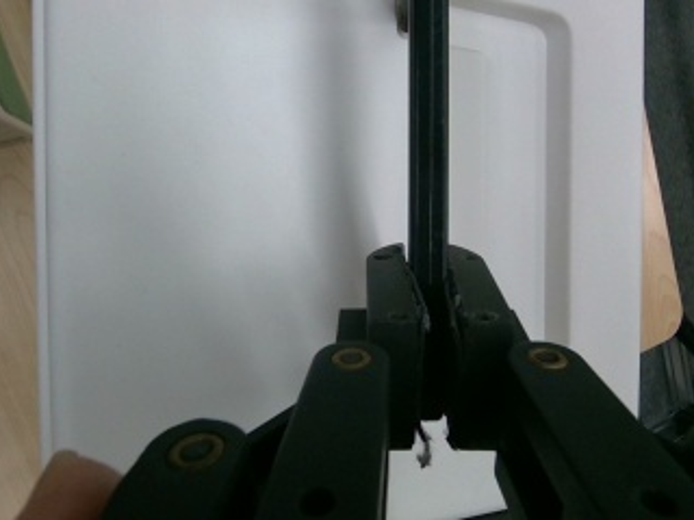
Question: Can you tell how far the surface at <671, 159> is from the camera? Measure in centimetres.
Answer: 115.7 cm.

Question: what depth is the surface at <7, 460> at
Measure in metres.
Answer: 0.292 m.

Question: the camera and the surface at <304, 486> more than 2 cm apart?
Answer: Yes.

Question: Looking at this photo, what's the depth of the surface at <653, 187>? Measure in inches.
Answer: 15.5 in.

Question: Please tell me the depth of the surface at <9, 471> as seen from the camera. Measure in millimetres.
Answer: 293 mm.

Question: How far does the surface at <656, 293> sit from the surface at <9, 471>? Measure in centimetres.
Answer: 49.8 cm.

